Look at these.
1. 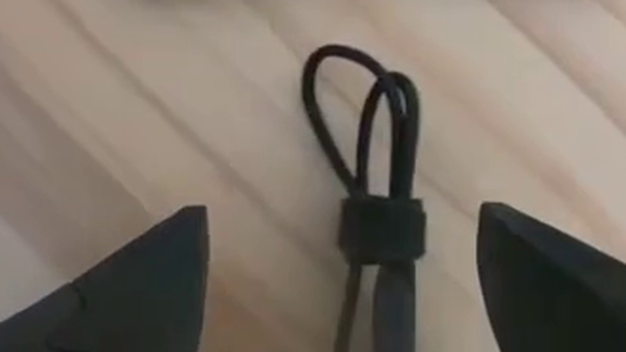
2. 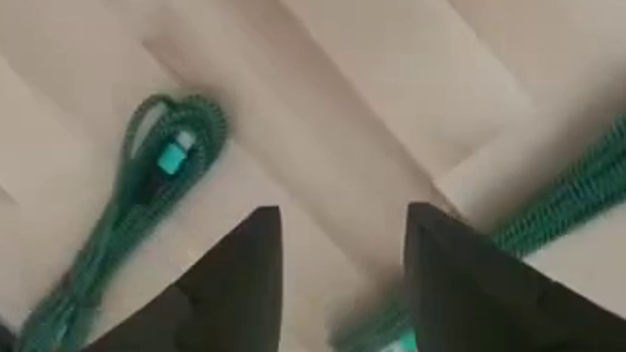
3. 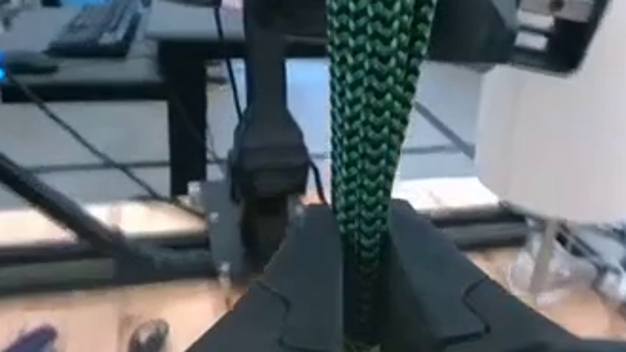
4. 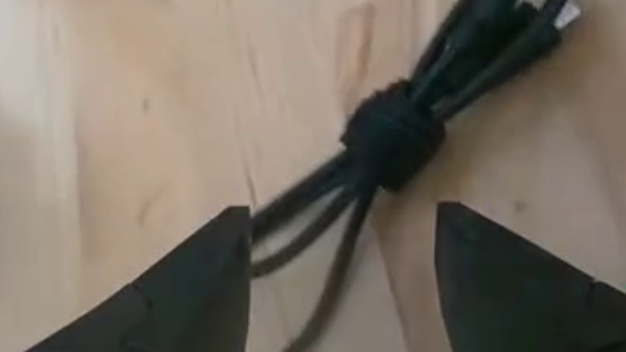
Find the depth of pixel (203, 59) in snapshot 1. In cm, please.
17.4 centimetres

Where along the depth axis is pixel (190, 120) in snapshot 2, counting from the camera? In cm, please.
22.3 centimetres

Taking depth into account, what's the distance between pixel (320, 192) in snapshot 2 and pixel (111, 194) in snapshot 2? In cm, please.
8.4 centimetres

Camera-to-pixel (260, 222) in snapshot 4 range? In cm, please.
15.1 centimetres

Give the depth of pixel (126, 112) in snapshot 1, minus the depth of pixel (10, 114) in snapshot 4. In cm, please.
-4.9 centimetres

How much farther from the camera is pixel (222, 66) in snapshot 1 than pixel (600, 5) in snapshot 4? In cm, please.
5.0 centimetres

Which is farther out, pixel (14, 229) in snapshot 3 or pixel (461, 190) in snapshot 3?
pixel (461, 190) in snapshot 3

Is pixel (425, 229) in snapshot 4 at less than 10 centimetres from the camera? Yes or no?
no

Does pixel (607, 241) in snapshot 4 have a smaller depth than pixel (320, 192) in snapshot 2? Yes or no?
yes

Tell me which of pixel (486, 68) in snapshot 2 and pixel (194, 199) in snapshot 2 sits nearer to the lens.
pixel (486, 68) in snapshot 2

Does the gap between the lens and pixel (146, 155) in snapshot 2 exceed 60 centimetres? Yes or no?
no

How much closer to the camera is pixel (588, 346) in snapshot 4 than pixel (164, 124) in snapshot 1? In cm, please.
10.6 centimetres

